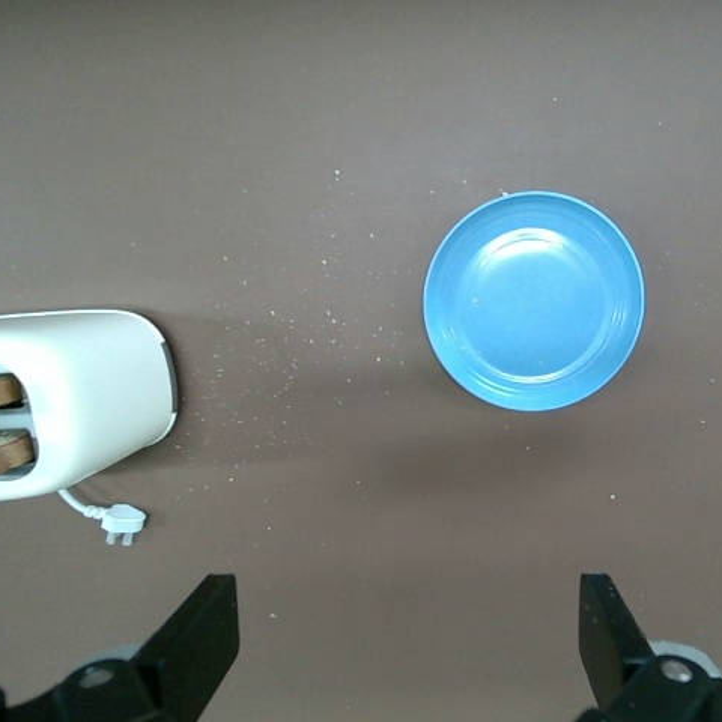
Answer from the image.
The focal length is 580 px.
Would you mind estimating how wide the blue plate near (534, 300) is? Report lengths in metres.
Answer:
0.196 m
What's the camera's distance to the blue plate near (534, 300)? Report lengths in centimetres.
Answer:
54.3 cm
